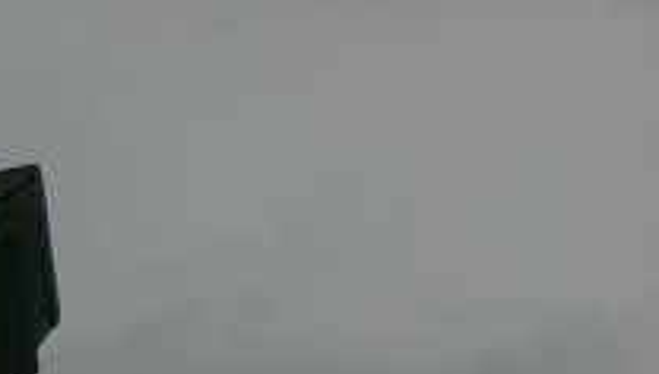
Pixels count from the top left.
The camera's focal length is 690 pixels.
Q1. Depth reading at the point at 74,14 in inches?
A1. 10 inches

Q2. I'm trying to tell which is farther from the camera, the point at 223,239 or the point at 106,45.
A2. The point at 106,45

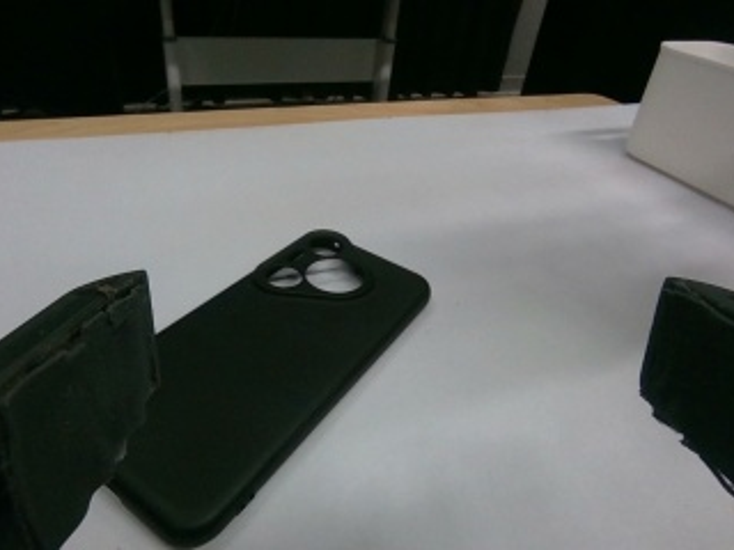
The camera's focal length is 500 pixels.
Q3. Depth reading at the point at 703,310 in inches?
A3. 3 inches

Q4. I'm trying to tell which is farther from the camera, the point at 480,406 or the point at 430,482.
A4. The point at 480,406

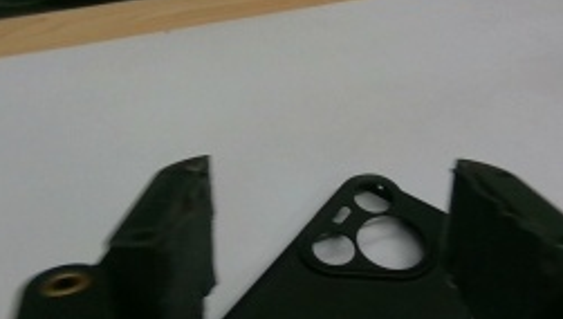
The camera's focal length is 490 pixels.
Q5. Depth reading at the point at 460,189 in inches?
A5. 4 inches

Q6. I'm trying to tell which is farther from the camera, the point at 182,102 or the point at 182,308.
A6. The point at 182,102

